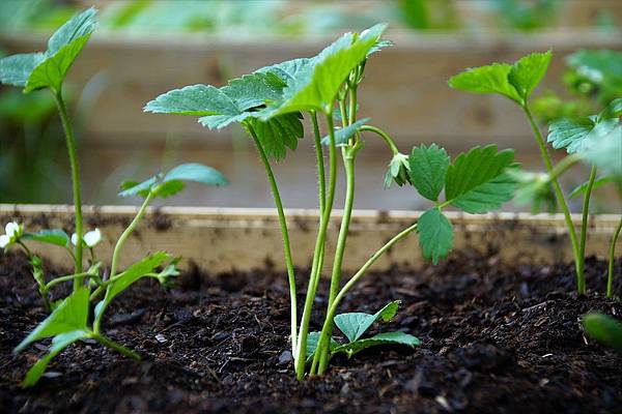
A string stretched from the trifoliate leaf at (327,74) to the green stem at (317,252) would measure 4 in.
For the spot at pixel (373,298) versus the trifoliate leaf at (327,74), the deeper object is the spot at pixel (373,298).
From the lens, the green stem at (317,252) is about 23 in away.
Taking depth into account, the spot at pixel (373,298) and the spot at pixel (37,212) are 9 in apart.
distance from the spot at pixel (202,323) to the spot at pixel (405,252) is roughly 7 in
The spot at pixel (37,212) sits 32 in from the camera.
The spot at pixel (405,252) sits 32 in from the camera.
